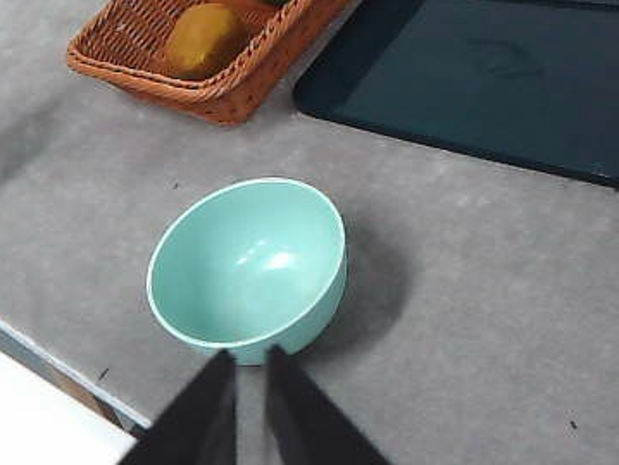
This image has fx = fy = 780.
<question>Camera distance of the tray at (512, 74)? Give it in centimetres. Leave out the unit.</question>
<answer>55</answer>
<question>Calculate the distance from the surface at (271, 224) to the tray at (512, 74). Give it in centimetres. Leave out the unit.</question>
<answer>20</answer>
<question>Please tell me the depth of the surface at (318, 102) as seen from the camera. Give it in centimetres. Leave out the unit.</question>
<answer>59</answer>
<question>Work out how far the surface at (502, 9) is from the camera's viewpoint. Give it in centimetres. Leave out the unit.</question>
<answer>60</answer>
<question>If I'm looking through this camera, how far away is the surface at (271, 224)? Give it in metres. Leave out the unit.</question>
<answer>0.51</answer>
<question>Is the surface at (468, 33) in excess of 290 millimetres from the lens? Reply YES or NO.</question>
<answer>YES</answer>
